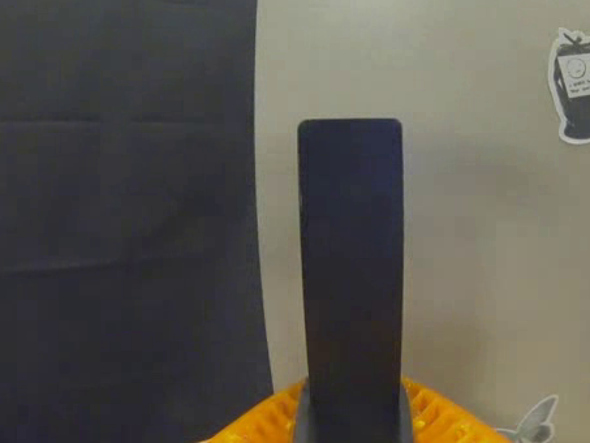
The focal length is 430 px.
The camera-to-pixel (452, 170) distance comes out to 0.149 m.
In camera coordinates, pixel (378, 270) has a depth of 0.118 m.
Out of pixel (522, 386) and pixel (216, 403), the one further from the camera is pixel (216, 403).
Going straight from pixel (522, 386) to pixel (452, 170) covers 0.106 m.
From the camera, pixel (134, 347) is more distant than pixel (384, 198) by 0.878 m.
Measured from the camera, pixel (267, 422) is 0.115 m away.
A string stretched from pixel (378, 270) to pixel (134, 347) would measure 1.039 m.
